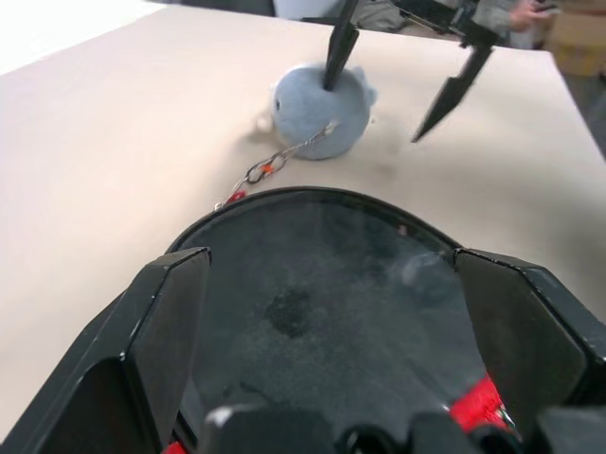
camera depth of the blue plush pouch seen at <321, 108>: 28 centimeters
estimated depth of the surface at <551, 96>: 41 centimeters
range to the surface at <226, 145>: 31 centimeters
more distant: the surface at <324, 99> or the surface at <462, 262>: The surface at <324, 99>
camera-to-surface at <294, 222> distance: 23 centimeters
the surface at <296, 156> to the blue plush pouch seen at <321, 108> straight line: 4 centimeters
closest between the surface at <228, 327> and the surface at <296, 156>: The surface at <228, 327>
